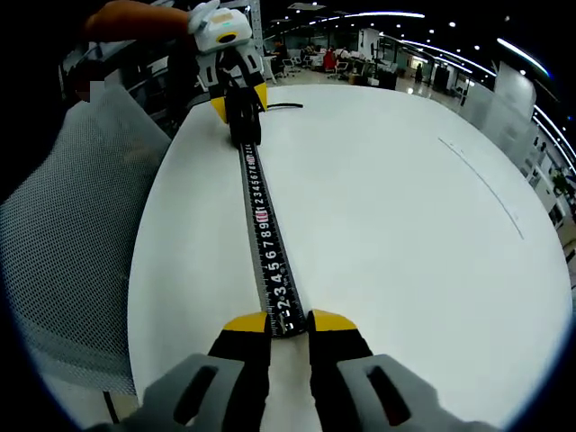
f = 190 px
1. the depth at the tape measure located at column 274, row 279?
~5.1 inches.
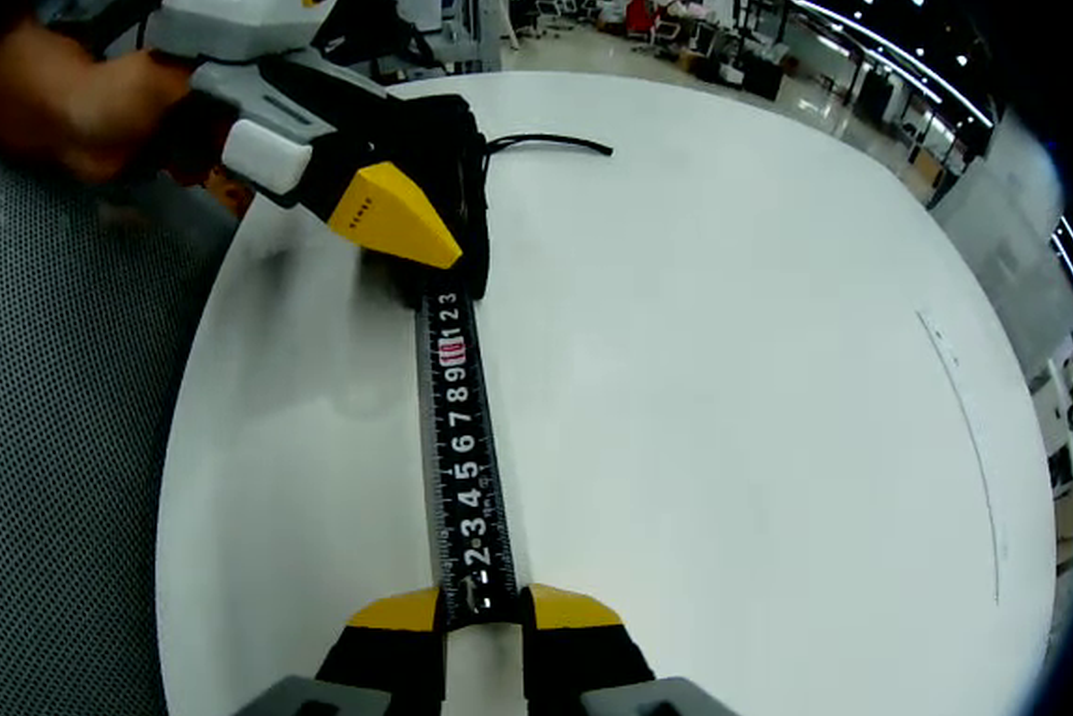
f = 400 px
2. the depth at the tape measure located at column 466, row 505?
~4.9 inches.
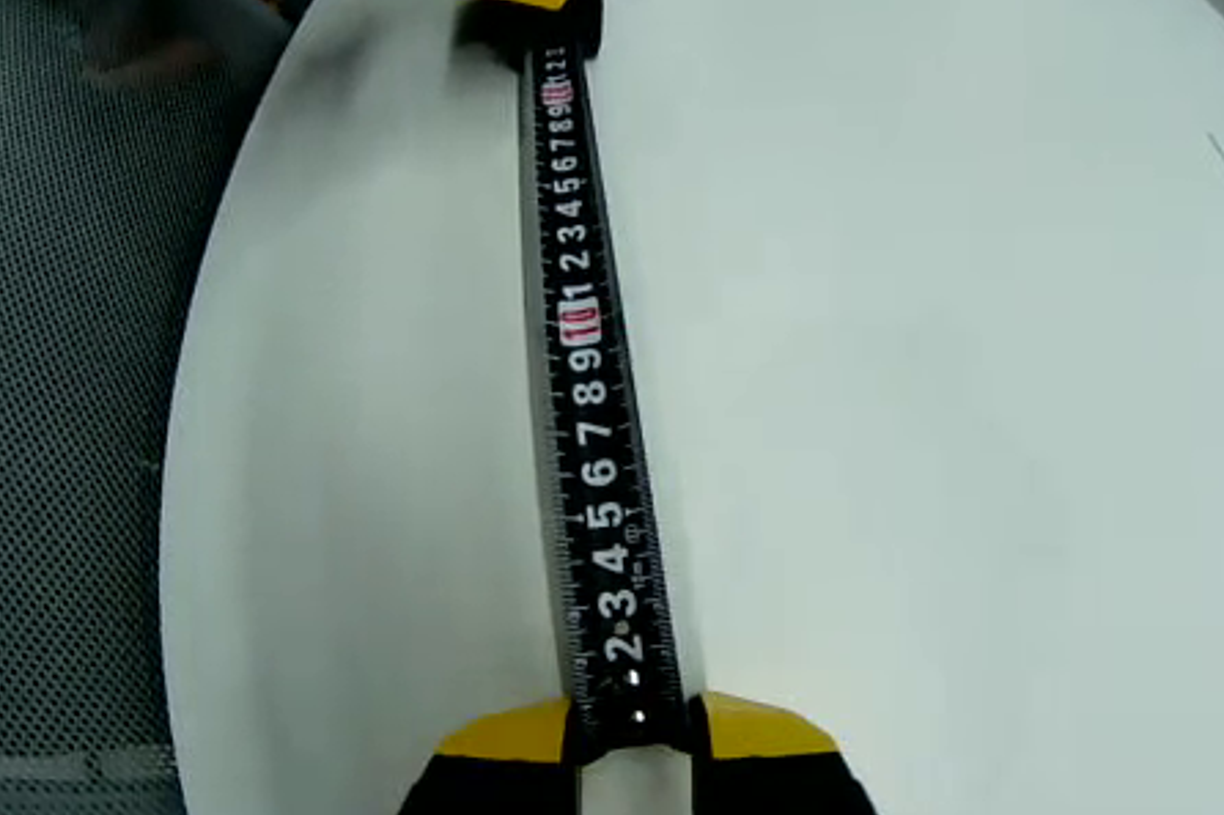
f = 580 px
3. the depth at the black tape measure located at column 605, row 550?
~4.9 inches.
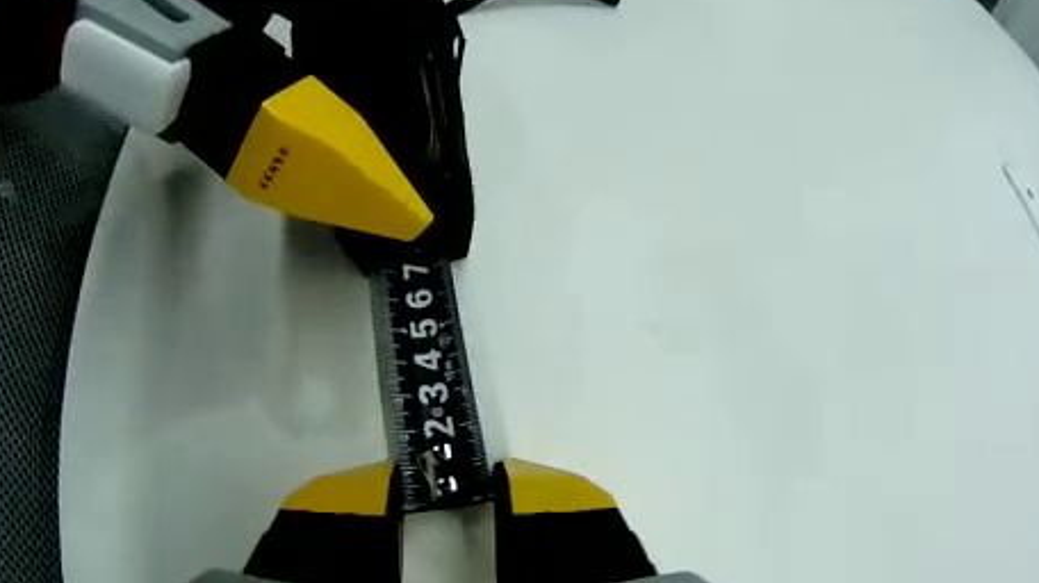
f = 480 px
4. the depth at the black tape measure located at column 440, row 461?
~4.5 inches.
